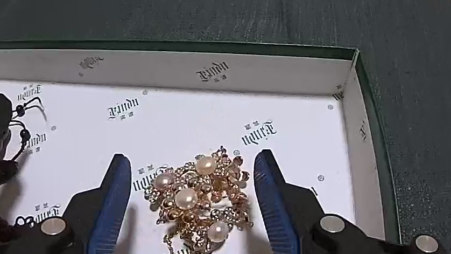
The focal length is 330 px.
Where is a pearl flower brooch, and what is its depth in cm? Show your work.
Position in the image: (198, 196)
Edge pixels: (163, 223), (243, 189)
Size in pixels = √((243 - 163)² + (223 - 189)²) = 87 px
Physical size ≈ 4.0 cm
Depth = focal length · physical size / size in pixels = 330 · 4.0 / 87 = 15.2 cm
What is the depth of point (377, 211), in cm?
11.1
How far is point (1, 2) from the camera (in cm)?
33.9
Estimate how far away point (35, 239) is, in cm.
6.7
